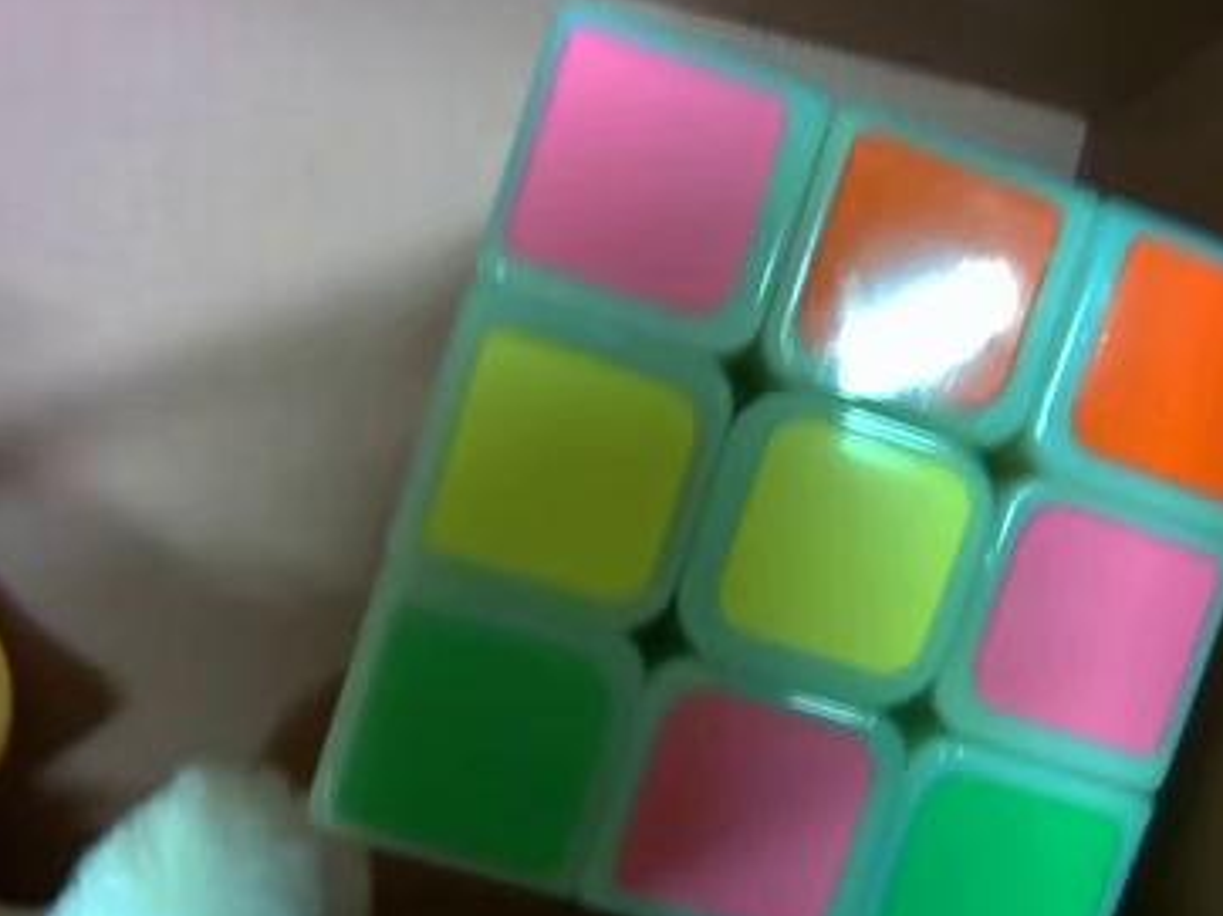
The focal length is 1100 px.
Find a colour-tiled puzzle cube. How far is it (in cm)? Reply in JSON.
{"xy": [869, 397], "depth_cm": 7.4}
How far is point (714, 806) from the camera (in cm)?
7.7
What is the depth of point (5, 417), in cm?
12.1
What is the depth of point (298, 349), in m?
0.126
